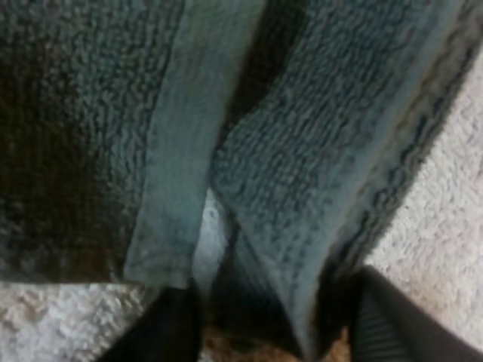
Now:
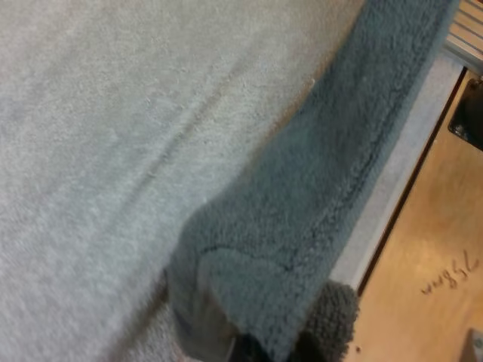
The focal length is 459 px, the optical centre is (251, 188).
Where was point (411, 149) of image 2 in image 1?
out of view
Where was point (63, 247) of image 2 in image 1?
out of view
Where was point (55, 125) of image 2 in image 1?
out of view
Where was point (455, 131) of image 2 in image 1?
out of view
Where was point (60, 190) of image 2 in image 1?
out of view
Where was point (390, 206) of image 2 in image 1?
out of view
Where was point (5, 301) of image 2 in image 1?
out of view
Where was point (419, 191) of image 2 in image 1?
out of view
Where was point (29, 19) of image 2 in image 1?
out of view
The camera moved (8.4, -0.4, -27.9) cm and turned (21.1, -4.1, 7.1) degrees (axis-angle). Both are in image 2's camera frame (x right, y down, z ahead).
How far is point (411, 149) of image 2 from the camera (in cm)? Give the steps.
Match in image 1: out of view, so can't triangulate
Estimated depth ≈ 45.8 cm
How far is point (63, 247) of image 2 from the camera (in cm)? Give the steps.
Match in image 1: out of view, so can't triangulate
Estimated depth ≈ 37.1 cm
